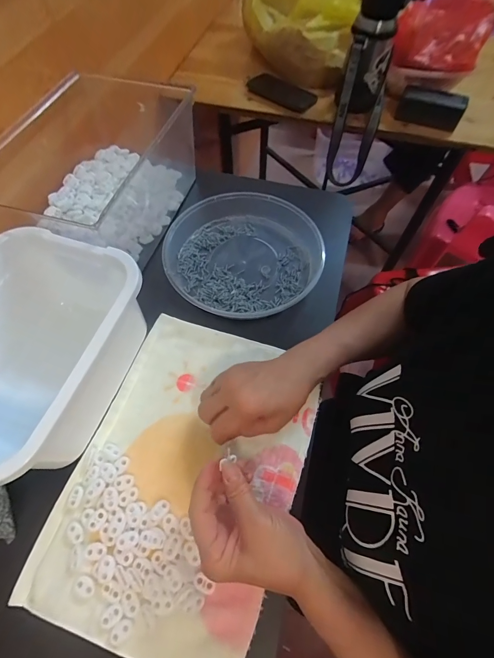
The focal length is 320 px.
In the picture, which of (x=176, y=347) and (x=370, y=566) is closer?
(x=370, y=566)

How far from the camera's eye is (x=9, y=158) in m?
0.464

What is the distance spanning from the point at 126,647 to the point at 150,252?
47.3 cm

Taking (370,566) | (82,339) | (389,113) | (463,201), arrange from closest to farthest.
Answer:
(370,566)
(82,339)
(389,113)
(463,201)

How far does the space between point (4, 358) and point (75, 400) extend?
134mm

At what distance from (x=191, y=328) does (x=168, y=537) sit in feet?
0.803

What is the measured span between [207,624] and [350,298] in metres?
0.724

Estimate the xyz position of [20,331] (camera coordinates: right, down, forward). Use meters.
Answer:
(-0.310, 0.003, 0.436)

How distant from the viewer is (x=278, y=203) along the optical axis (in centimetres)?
52.8

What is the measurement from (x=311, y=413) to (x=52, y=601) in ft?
1.050

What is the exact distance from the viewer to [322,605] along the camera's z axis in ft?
0.838

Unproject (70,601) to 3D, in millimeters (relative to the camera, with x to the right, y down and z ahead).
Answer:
(-170, 262, 305)

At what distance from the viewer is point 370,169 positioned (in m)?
1.716

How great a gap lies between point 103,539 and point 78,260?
12.13 inches

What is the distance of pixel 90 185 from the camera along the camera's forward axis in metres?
0.523

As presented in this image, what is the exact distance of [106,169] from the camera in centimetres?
54.8

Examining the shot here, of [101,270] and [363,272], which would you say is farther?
[363,272]

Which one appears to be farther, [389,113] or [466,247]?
[466,247]

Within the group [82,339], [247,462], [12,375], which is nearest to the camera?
[247,462]

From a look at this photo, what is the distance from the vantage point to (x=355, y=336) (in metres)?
0.371

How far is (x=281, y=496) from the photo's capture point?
347 mm

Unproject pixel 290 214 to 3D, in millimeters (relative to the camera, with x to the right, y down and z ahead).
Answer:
(72, -189, 526)

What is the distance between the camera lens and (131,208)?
1.715 ft
